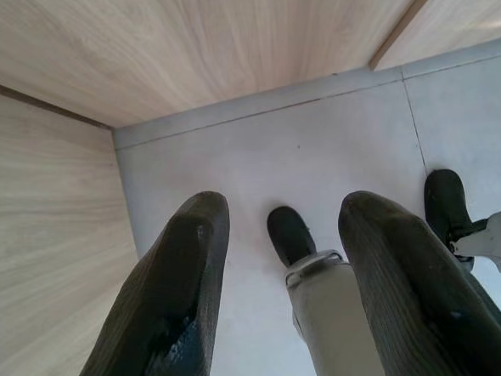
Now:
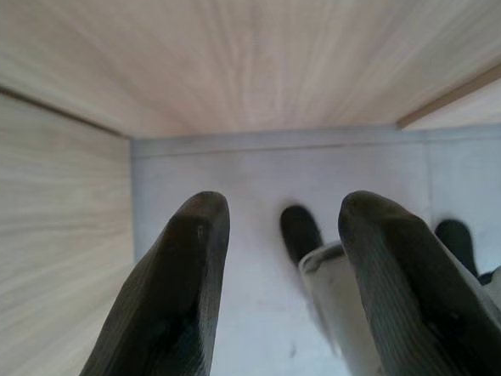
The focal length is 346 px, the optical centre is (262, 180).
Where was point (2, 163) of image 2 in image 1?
out of view
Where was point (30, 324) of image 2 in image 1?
[32, 304]
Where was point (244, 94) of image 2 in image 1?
[202, 48]
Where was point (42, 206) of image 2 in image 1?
[25, 191]
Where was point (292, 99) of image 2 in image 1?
[252, 47]
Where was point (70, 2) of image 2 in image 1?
out of view
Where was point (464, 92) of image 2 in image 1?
[419, 6]
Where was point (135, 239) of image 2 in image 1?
[134, 228]
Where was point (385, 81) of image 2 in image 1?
[337, 6]
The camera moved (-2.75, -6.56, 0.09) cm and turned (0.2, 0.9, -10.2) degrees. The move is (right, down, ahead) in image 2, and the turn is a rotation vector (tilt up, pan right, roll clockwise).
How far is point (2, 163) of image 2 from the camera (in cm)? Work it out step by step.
Match in image 1: out of view, so can't triangulate
Depth by eye ≈ 34.4 cm
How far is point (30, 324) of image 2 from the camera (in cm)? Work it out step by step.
Match in image 1: (32, 304)
Lens distortion: small
Without the rotation = (32, 304) rotated by (-0.2, -0.9, 10.2) degrees = (5, 263)
Disparity in y = 263 - 324 = -61 px
Pixels from centre = 263 - 180 = 83 px
Depth = (focal length * move down - pixels from centre * move ahead) / disparity = (346 * (-6.56) - 83 * 0.09) / (-61) = (-2269.76 - 7.47) / (-61) = -2277.23 / (-61) = 37.3 cm
